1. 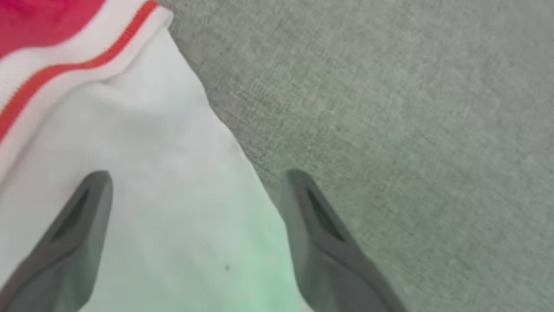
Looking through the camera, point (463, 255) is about 172 mm away.
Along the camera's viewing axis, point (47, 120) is 102 mm out.
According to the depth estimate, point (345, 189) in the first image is 151 mm from the camera.
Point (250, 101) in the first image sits 138 mm from the camera.
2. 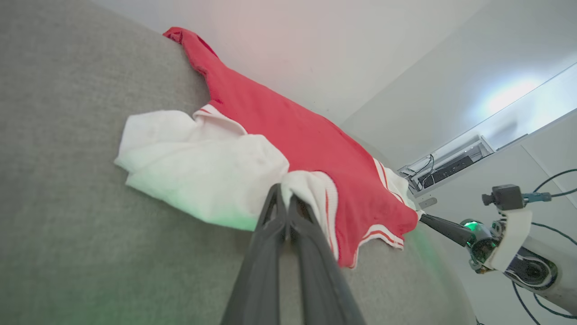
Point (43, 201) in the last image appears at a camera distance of 97 mm.
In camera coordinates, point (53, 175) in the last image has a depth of 104 mm.
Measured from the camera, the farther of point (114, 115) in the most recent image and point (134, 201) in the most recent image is point (114, 115) in the most recent image.
